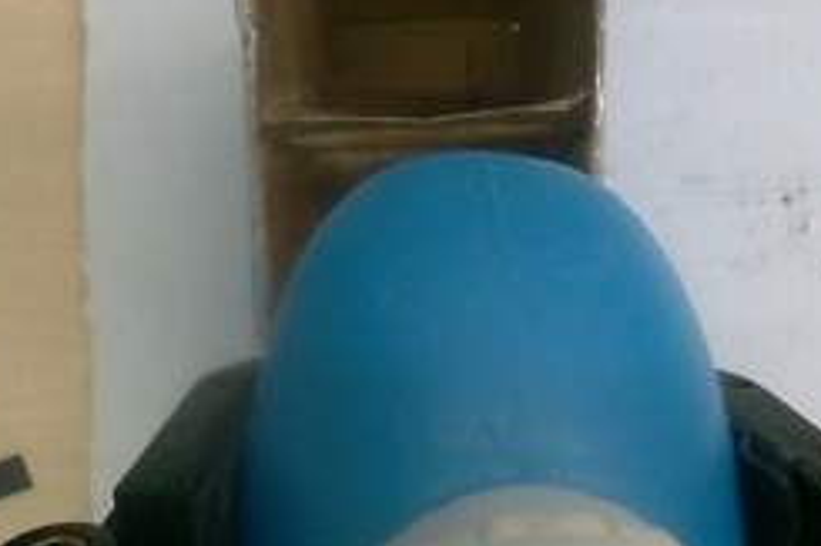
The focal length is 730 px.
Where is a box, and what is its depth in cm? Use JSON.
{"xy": [417, 55], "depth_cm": 36.7}
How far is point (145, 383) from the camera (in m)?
0.389
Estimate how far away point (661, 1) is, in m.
0.373
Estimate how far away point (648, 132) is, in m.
0.376
